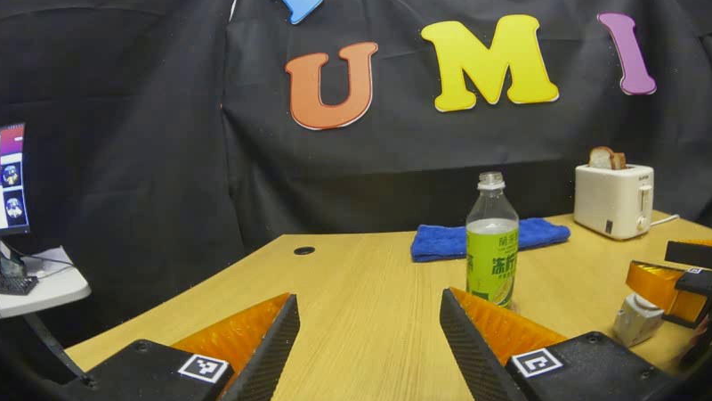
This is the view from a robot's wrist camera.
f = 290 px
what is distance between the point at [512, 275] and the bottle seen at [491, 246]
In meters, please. 0.053
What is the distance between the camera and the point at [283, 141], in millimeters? 777
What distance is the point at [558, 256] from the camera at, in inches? 15.7
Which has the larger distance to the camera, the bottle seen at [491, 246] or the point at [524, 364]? bottle seen at [491, 246]
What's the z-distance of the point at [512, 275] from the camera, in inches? 10.3
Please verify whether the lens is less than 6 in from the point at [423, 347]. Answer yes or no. no
